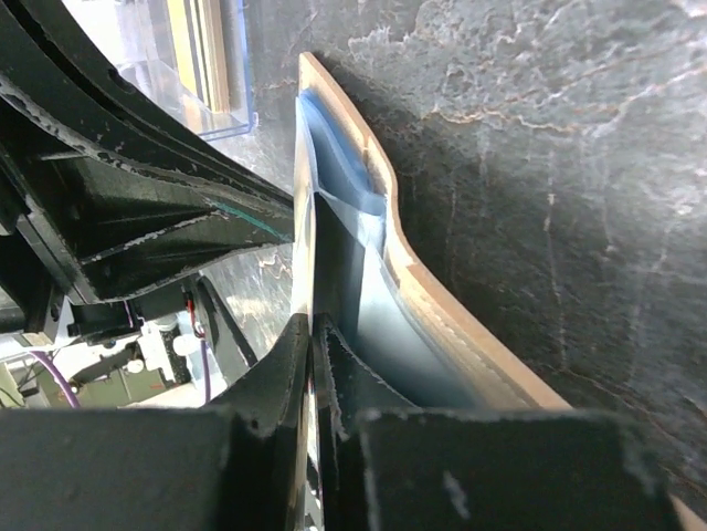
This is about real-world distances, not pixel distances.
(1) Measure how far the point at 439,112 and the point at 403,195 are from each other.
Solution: Straight line: 1.0 inches.
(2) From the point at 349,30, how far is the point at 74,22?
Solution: Roughly 3.1 inches in a straight line.
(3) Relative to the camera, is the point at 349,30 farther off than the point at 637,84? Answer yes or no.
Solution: Yes
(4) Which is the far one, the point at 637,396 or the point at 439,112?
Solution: Probably the point at 439,112.
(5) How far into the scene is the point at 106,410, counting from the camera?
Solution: I'd estimate 1.3 inches.
